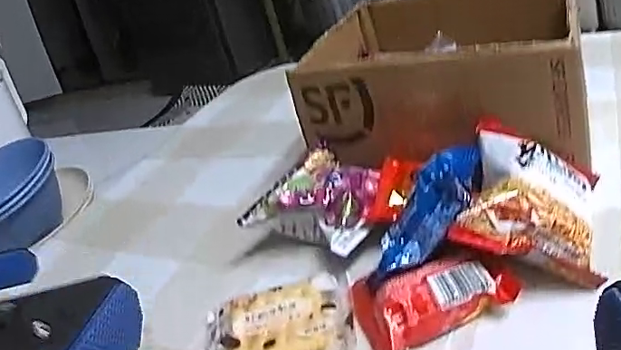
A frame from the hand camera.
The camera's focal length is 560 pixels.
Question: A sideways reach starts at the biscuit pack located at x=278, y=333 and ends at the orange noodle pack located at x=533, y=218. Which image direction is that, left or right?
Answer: Right

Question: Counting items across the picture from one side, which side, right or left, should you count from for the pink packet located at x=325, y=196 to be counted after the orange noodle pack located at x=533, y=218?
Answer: Right

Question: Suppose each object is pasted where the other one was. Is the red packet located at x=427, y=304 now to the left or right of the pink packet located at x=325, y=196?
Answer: Left

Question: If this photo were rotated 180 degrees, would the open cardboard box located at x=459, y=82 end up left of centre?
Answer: Yes

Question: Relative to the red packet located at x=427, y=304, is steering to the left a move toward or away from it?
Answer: Away from

